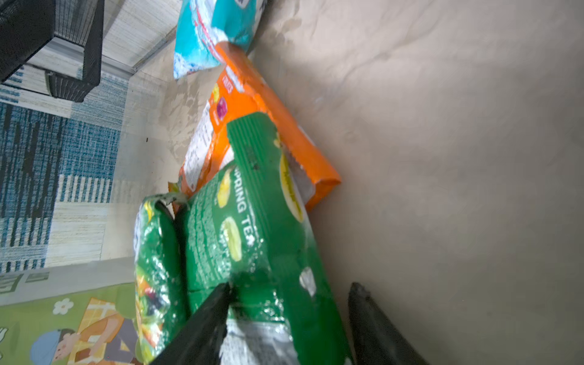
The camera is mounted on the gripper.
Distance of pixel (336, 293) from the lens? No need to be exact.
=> 10 centimetres
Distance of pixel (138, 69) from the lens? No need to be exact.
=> 53 centimetres
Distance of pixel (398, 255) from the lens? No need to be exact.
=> 9 centimetres
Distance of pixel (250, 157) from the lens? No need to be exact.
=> 9 centimetres
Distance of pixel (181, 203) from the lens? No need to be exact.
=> 14 centimetres
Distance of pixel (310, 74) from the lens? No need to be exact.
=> 13 centimetres
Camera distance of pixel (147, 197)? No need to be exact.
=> 13 centimetres
